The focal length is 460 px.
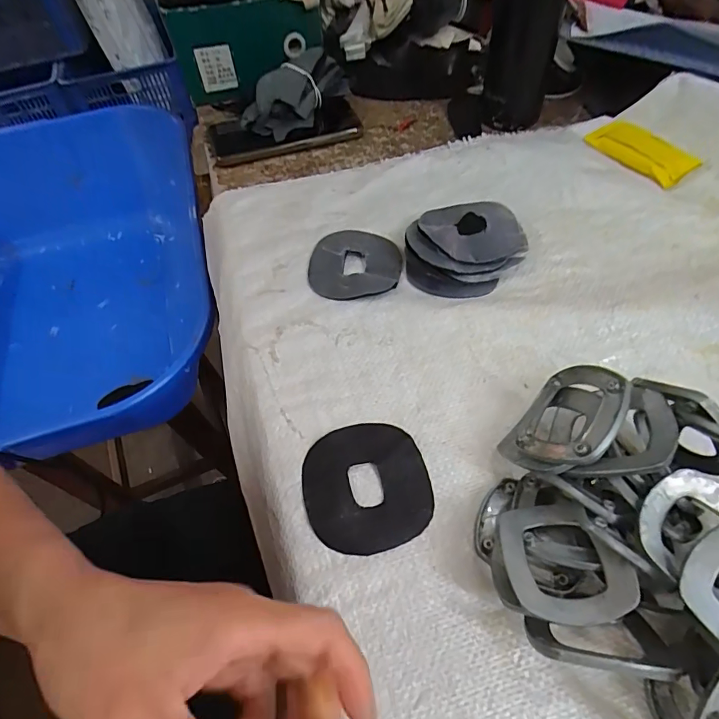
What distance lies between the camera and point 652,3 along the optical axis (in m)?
0.628

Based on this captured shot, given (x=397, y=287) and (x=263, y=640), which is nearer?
(x=263, y=640)

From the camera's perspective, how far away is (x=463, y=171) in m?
0.478

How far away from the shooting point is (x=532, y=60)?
494 millimetres

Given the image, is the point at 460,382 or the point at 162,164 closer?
the point at 460,382

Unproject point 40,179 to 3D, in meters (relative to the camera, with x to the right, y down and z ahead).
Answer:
(-0.542, -0.303, 0.788)

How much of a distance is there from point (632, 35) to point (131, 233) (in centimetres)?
77.8

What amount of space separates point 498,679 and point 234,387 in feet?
0.857

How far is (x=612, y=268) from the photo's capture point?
38.1 cm

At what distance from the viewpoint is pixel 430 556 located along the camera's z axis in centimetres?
25.4

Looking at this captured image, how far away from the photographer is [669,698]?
0.211 meters

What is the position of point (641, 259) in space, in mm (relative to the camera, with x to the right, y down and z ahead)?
(234, -81, 389)

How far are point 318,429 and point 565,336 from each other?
19.2 cm

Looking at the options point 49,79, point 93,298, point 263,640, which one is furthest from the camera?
point 49,79

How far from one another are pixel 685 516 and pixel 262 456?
243 mm

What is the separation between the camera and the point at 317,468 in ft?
0.937

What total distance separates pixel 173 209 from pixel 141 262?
4.25 inches

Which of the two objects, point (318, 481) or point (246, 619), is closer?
point (246, 619)

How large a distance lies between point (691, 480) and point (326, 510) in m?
0.192

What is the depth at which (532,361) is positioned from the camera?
0.333 metres

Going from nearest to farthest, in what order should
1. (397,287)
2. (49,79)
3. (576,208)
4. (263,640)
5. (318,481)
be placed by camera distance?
(263,640), (318,481), (397,287), (576,208), (49,79)

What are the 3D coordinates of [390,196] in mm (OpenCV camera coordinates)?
(30, -160, 466)

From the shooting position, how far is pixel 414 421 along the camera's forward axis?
308mm
